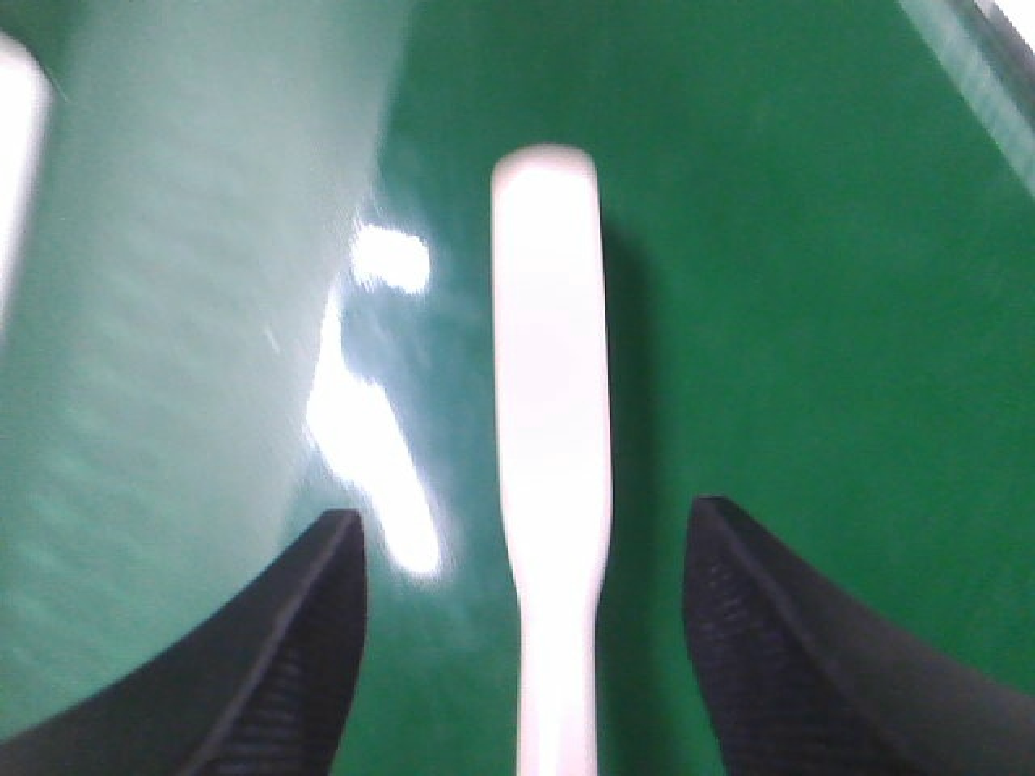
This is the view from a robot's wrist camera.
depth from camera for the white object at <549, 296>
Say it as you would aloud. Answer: Two hundred seventy-nine millimetres.
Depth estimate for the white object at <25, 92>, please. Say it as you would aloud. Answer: Three hundred eighty-four millimetres.
